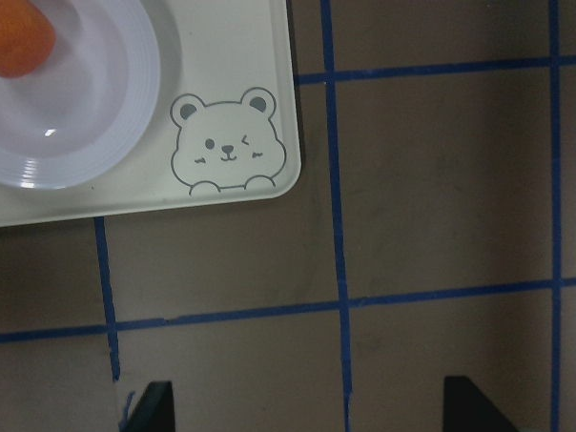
The round plate at 53,128 sideways from the fingers: how far, in centimeters?
Left: 22.8 centimetres.
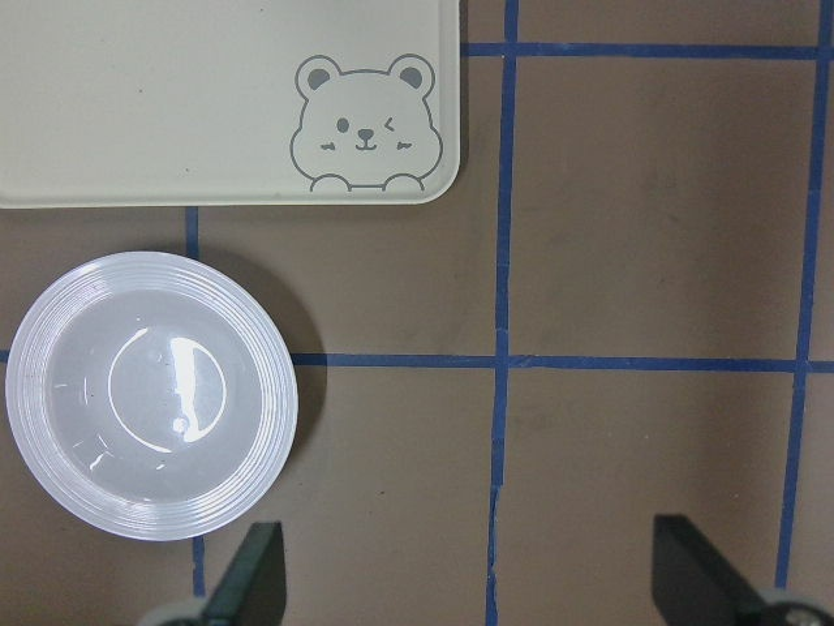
The round plate at 151,397 sideways from the fingers: how far, in centimeters?
Left: 22.8 centimetres.
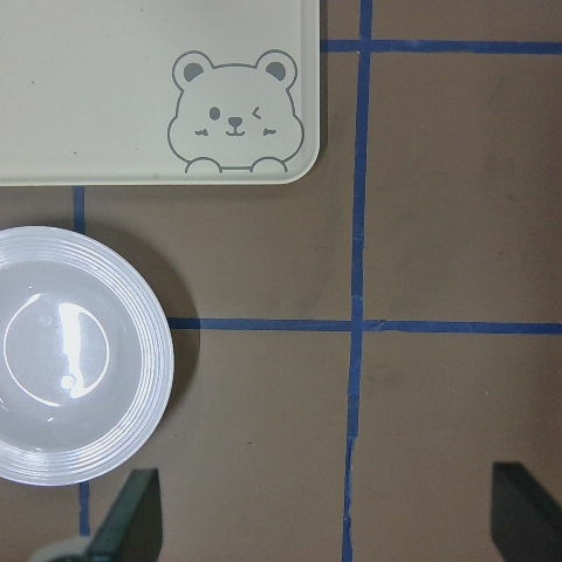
The round plate at 43,345 sideways from the fingers: how far, in centimeters?
Left: 22.6 centimetres.
